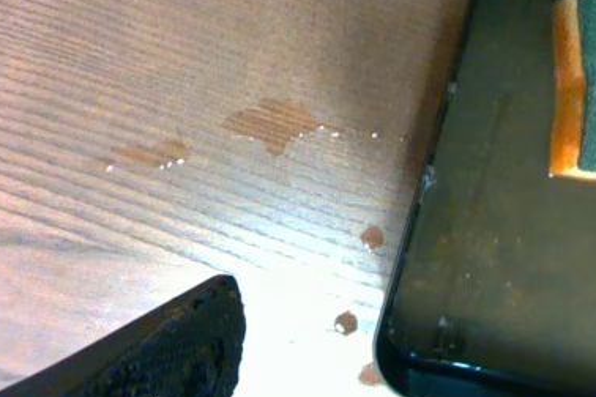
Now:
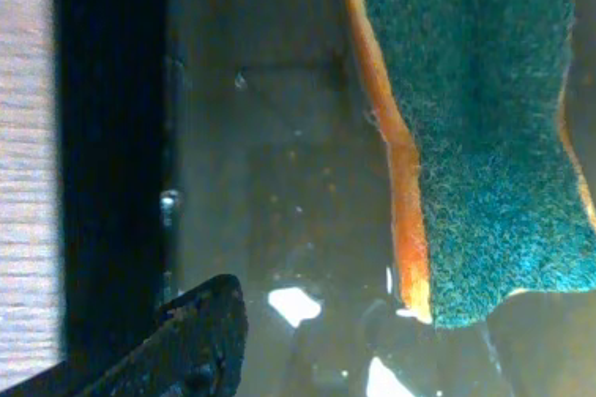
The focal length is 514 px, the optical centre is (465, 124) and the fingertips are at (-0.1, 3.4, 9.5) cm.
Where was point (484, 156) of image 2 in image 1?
out of view
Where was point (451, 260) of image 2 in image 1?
[595, 136]
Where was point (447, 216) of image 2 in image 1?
out of view
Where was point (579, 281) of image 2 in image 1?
out of view
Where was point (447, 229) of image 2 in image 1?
[595, 121]
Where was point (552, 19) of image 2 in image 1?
out of view
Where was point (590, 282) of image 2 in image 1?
out of view
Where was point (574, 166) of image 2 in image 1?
out of view
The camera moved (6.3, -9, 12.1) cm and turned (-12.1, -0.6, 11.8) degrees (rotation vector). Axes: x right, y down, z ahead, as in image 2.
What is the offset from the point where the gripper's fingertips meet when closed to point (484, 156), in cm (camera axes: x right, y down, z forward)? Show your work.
In image 1: out of view, so can't triangulate
Depth ≈ 12.1 cm
Right of the camera = (x - centre x) * depth / focal length = (484 - 465) * 12.1 / 514 = 0.4 cm
Down from the camera = (y - centre y) * depth / focal length = (156 - 124) * 12.1 / 514 = 0.8 cm
From the fingertips = (right, down, depth) - fingertips = (0.4, 0.8, 12.1) - (-0.1, 3.4, 9.5) = (0.5, -2.6, 2.6) cm
If I closed now, would that point be between the fingertips? no
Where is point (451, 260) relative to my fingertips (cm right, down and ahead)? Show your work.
In image 1: (595, 136)
Lens distortion: small
Without the rotation = (595, 136) rotated by (12.1, 0.6, -11.8) degrees = (592, -1)
Disparity in y = -1 - 260 = -261 px
Pixels from centre = -1 - 124 = -125 px
Depth = (focal length * move down - pixels from centre * move ahead) / disparity = (514 * (-9) - (-125) * 12.1) / (-261) = (-4626 - (-1512.5)) / (-261) = -3113.5 / (-261) = 11.9 cm
Right of the camera = (x - centre x) * depth / focal length = (451 - 465) * 11.9 / 514 = -0.3 cm
Down from the camera = (y - centre y) * depth / focal length = (260 - 124) * 11.9 / 514 = 3.1 cm
From the fingertips = (right, down, depth) - fingertips = (-0.3, 3.1, 11.9) - (-0.1, 3.4, 9.5) = (-0.2, -0.3, 2.4) cm
If I closed now, would that point be between the fingertips? no
